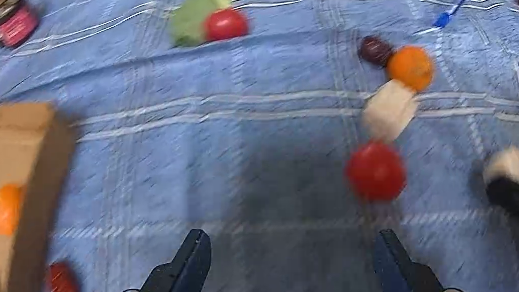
To pick up the red tomato at (376, 173), how wide is it across? Give it in centimetres.
Answer:
2.8
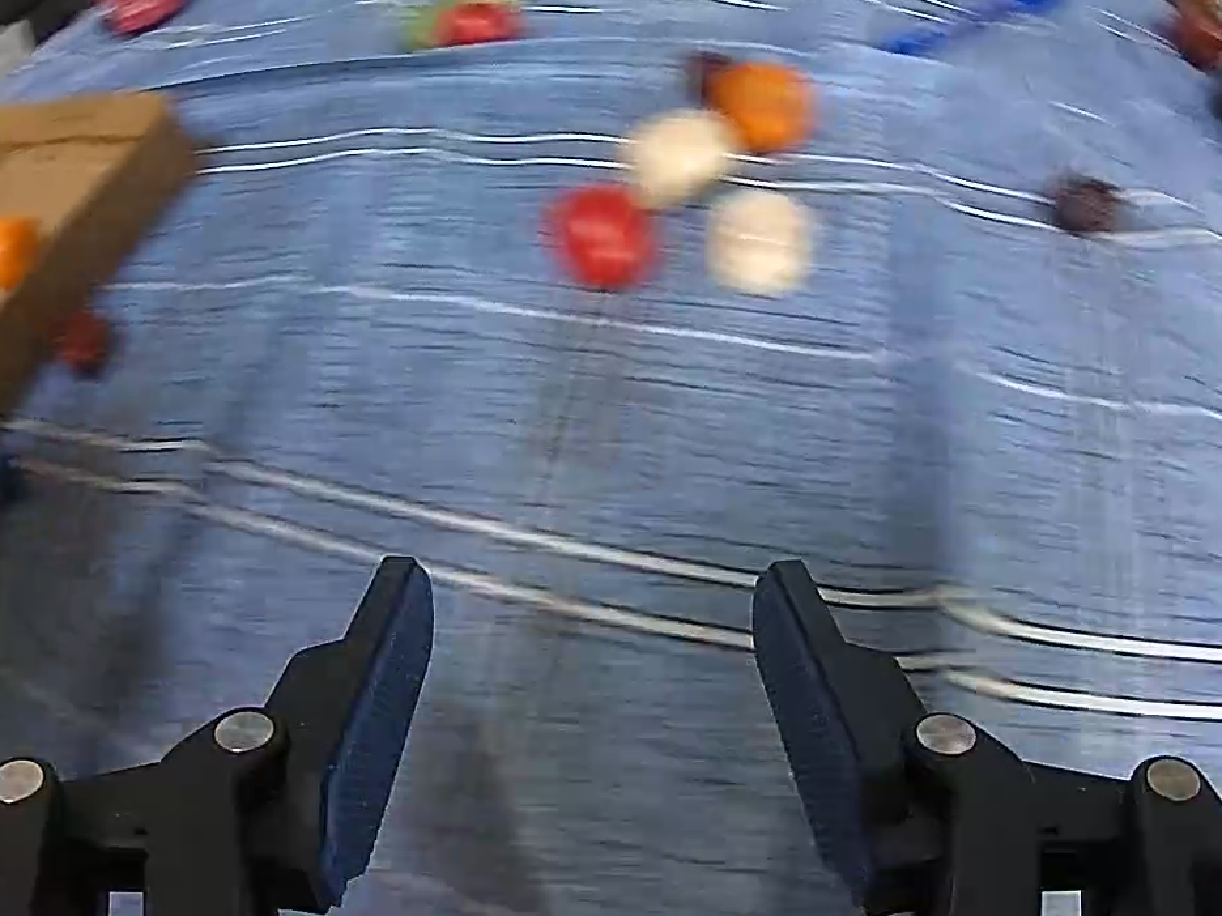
To pick up the tomato at (603, 235), how wide is it across? Give it in centimetres.
Answer:
2.8
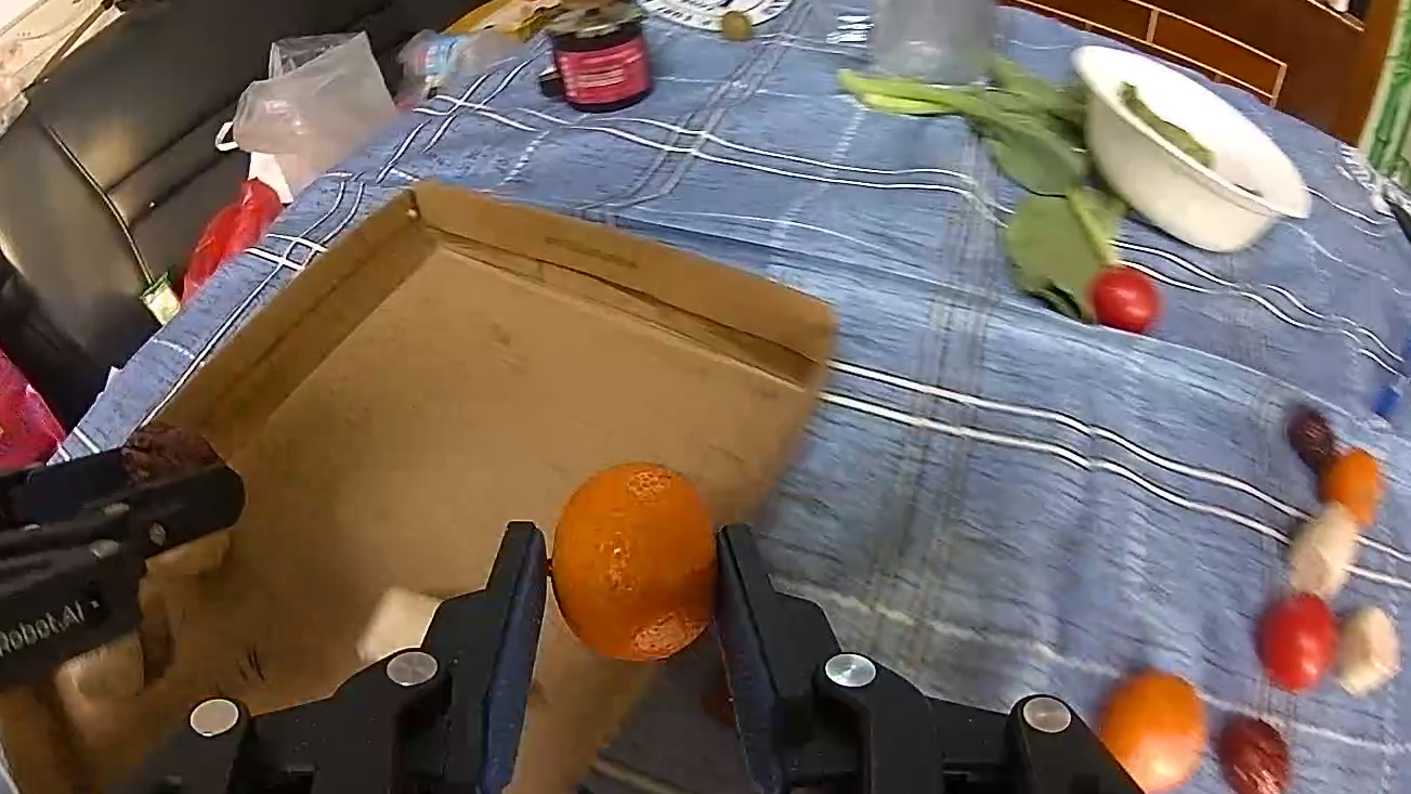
To pick up the orange at (634, 542), how wide is it across? Give it in centimetres.
Answer:
2.7
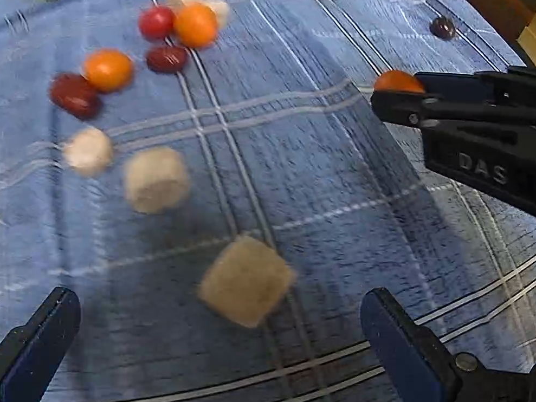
To pick up the pale tan cylindrical chunk at (155, 175), how wide is it across? Give it in centimetres.
Answer:
3.2
